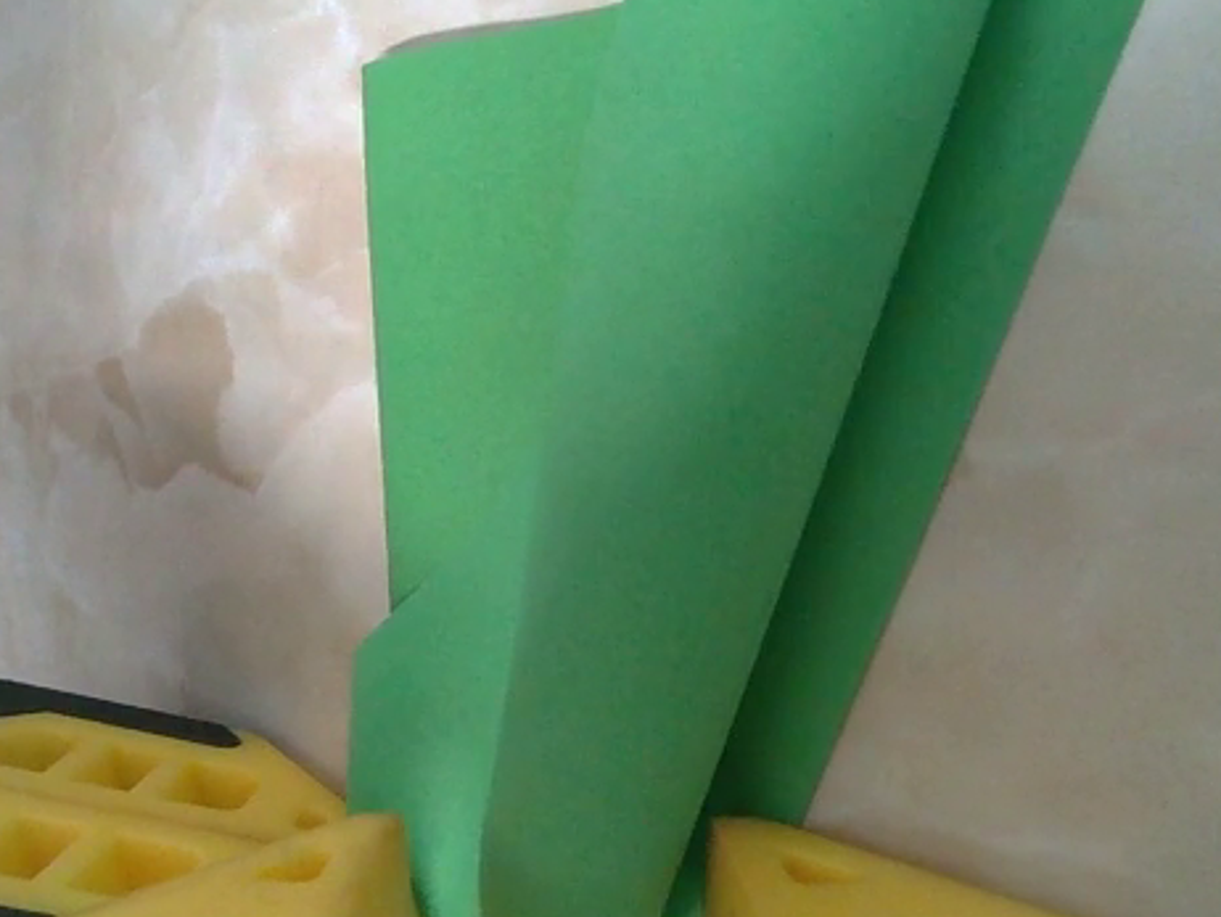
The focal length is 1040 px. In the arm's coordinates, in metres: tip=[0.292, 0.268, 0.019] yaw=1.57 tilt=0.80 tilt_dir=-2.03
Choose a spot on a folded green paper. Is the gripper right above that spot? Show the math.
Folded green paper: pixel (773, 360)
Spot straight below the gripper: (565, 869)
Offset right in the picture ≈ 0.021 m
Offset up in the picture ≈ 0.046 m
Picture right, in the arm's axes = (cos(yaw), sin(yaw)) = (cos(1.57), sin(1.57)) = (0.001, 1.000)
Picture up, in the arm's axes = (-sin(yaw), cos(yaw)) = (-1.000, 0.001)
Move = offset right · picture right + offset up · picture up = 0.021 · (0.001, 1.000) + 0.046 · (-1.000, 0.001) = (-0.046, 0.021) m
New position = tip + move = (0.292, 0.268) + (-0.046, 0.021) = (0.246, 0.289) m
Length of the move = √((-0.046)² + 0.021²) = 0.051 m
Lined up (within 0.02 m)? 0.051 ≥ 0.02, so no
